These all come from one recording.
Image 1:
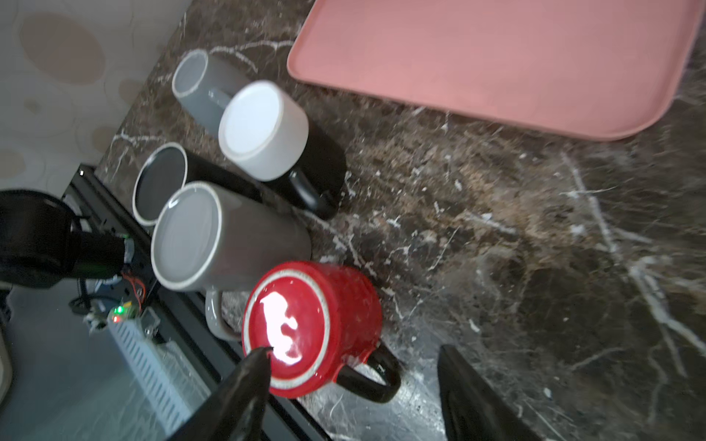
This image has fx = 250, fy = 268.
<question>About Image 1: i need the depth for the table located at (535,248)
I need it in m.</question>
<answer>0.194 m</answer>
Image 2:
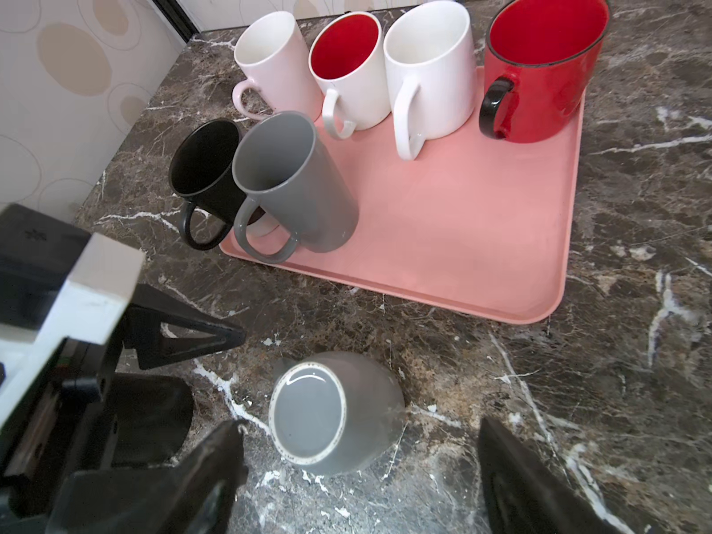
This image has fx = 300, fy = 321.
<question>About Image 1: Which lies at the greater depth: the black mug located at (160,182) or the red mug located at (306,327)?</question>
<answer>The black mug</answer>
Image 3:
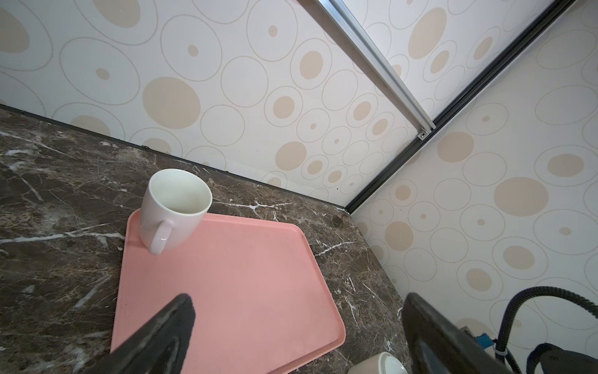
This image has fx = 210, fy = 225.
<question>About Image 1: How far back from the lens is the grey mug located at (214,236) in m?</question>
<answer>0.171 m</answer>
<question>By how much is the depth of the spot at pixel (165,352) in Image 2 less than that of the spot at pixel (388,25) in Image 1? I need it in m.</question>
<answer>0.074 m</answer>
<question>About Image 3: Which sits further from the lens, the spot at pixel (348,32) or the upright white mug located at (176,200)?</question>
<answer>The spot at pixel (348,32)</answer>
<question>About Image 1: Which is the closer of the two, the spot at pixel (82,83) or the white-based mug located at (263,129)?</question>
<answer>The white-based mug located at (263,129)</answer>
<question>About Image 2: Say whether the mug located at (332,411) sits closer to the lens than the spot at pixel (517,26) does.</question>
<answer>Yep</answer>
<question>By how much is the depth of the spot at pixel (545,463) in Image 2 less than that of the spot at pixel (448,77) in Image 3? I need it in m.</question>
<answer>0.443 m</answer>
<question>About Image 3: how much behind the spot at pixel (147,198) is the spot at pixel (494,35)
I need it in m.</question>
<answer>0.349 m</answer>
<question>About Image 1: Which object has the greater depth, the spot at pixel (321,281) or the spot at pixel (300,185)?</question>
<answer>The spot at pixel (300,185)</answer>
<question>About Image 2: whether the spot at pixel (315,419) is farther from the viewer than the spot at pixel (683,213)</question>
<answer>Nope</answer>
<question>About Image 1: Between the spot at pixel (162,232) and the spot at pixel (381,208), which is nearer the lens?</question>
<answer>The spot at pixel (162,232)</answer>
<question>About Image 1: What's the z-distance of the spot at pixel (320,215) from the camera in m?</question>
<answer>0.222 m</answer>
